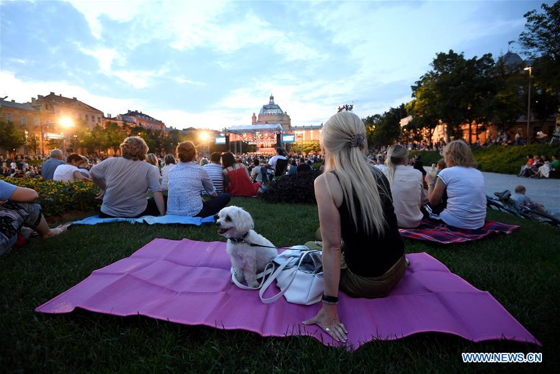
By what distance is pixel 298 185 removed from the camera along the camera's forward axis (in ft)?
26.5

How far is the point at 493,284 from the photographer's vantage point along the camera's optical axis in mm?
2711

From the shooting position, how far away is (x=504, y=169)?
18.7 metres

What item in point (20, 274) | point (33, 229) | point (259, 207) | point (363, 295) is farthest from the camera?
point (259, 207)

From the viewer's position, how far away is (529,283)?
2.67 metres

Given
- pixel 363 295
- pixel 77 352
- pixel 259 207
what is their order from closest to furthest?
pixel 77 352 < pixel 363 295 < pixel 259 207

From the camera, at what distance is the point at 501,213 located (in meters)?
6.59

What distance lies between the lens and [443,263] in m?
3.30

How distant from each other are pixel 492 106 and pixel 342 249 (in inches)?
1287

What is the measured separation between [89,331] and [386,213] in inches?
90.9

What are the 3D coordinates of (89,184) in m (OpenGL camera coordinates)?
(-4.39, 0.06, -6.55)

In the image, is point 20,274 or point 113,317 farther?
point 20,274

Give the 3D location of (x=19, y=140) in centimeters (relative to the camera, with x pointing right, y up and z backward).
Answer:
(-4081, 722, -4456)

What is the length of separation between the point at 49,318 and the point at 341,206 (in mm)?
2278

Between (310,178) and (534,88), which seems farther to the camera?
(534,88)

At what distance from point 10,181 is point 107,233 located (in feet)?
14.3

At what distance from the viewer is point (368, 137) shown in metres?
75.9

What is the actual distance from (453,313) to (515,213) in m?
5.82

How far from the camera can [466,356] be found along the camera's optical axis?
1740 mm

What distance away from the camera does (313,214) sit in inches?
248

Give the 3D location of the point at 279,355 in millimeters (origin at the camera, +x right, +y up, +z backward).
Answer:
(-2, -1072, -1808)

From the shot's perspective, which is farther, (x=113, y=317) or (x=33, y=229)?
(x=33, y=229)

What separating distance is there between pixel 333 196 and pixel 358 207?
0.68ft
